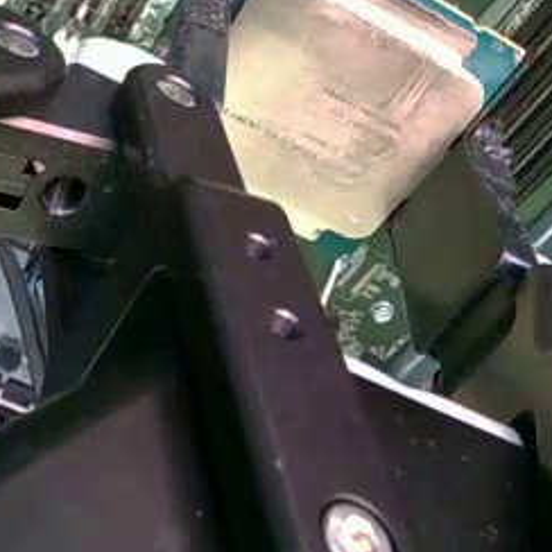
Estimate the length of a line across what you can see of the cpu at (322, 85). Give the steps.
Actual span ≈ 4.2 cm
Endpoints: (229, 27), (440, 159)
Span in pixels = √((440 − 229)² + (159 − 27)²) = 249 px
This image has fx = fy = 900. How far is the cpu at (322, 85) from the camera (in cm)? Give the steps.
Depth = focal length × actual span / span in pixels = 900 × 4.2 / 249 = 15.2 cm
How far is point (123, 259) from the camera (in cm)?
9.7
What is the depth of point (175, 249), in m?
0.085
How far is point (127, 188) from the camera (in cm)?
10.6
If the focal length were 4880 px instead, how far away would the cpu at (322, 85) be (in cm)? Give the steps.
Depth = focal length × actual span / span in pixels = 4880 × 4.2 / 249 = 82.3 cm
